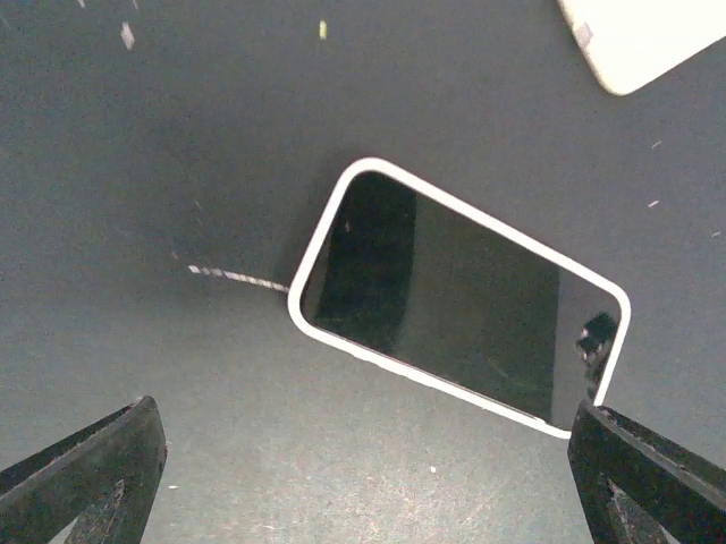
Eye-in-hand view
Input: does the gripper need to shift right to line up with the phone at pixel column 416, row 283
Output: Yes.
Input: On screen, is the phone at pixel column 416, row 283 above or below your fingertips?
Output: Above.
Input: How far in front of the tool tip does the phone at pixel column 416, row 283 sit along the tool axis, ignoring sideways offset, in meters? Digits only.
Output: 0.094
